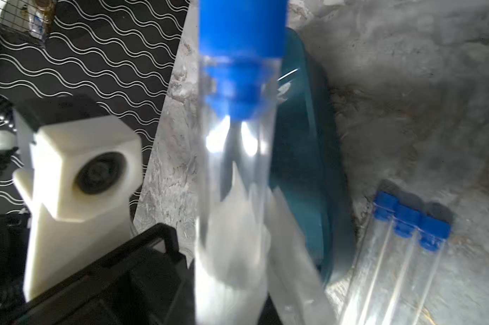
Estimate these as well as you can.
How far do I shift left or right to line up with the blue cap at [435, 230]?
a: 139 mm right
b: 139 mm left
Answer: a
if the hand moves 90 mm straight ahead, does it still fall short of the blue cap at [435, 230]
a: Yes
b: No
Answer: b
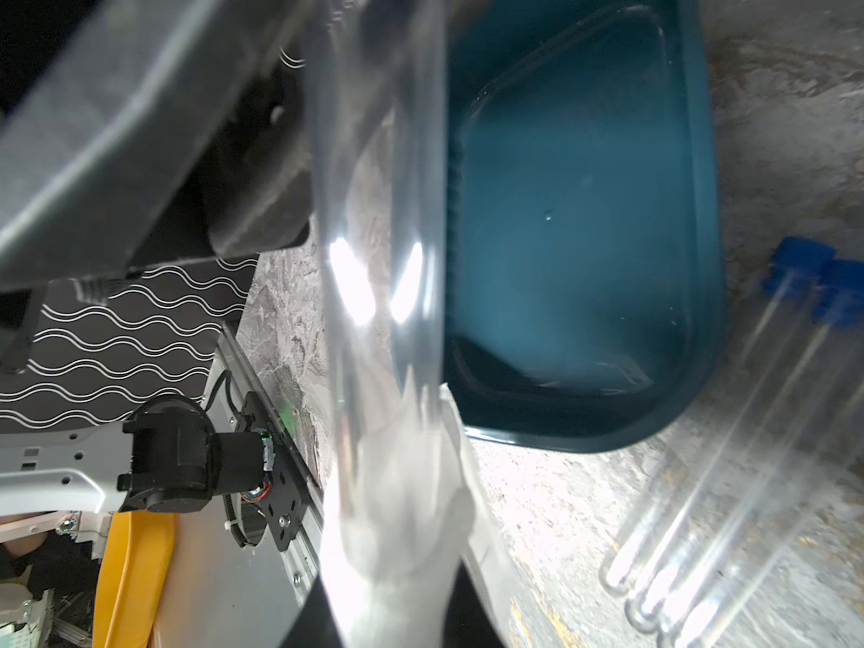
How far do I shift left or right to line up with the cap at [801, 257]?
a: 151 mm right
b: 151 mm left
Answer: a
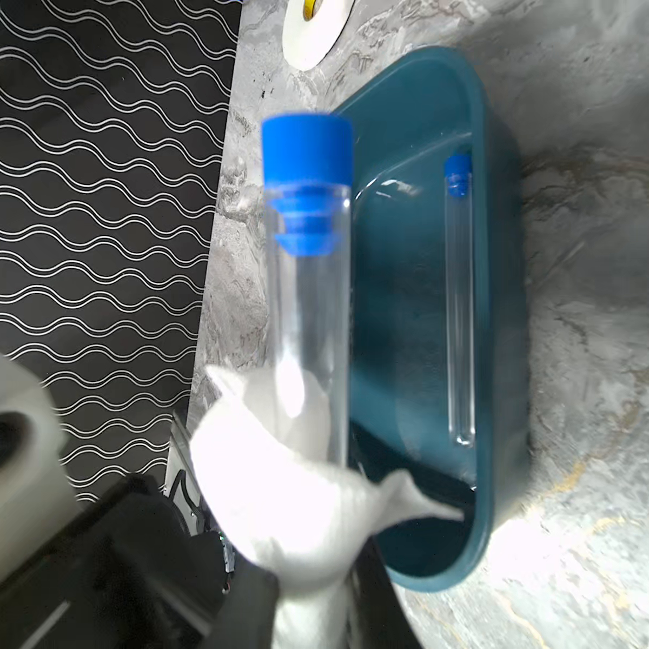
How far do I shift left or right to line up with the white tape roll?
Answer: 15 mm left
